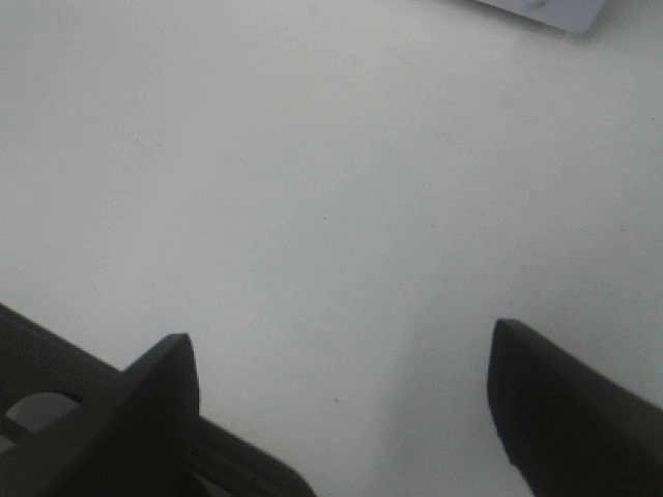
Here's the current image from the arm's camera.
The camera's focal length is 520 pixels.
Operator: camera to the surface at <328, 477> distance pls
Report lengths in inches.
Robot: around 11.3 in
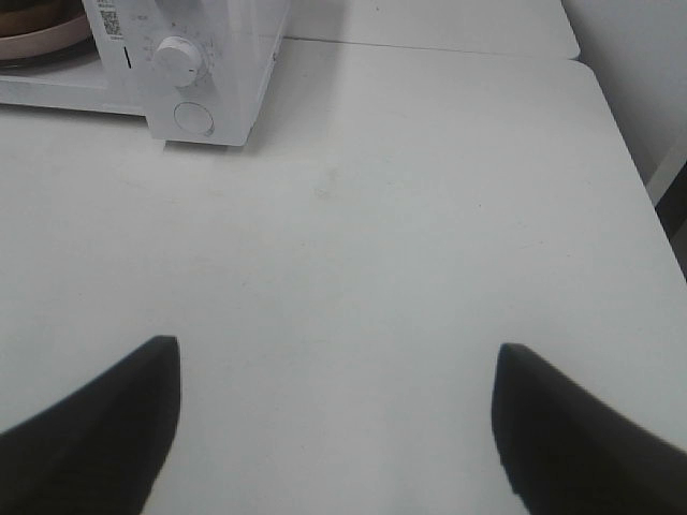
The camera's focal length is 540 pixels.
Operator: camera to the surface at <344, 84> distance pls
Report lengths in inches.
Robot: around 24.5 in
